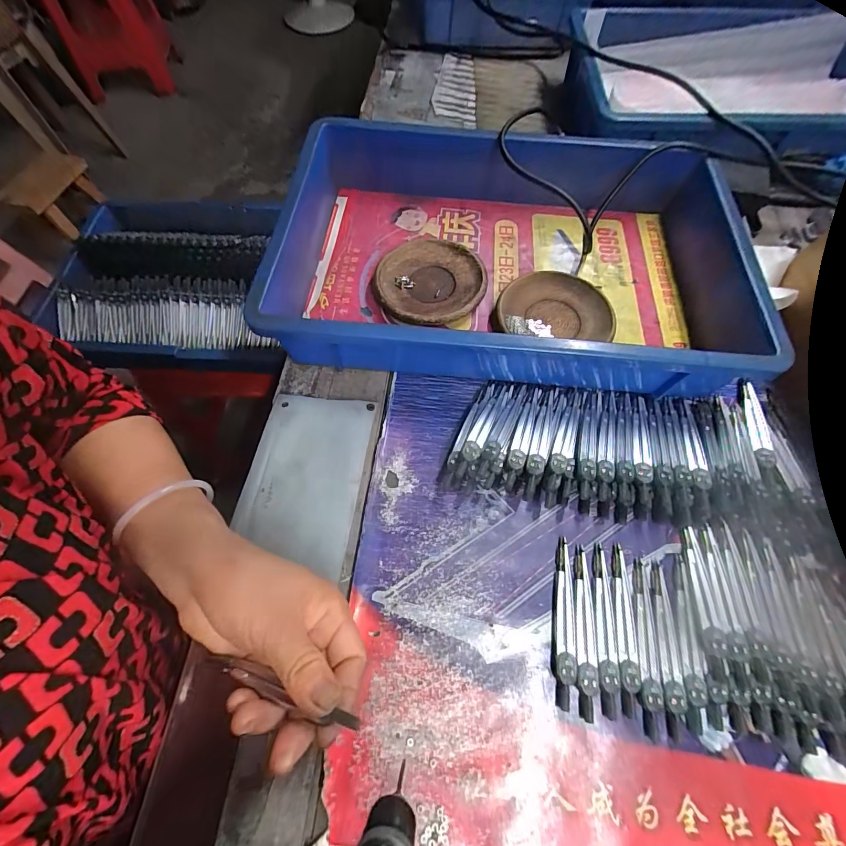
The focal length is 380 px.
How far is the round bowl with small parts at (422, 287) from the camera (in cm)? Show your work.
Opposite edges: (372, 282), (487, 282)
Real span ≈ 12.4 cm
Span in the image = 487 - 372 = 115 px
Distance from the camera = focal length * real span / span in the image = 380 * 12.4 / 115 = 41.0 cm
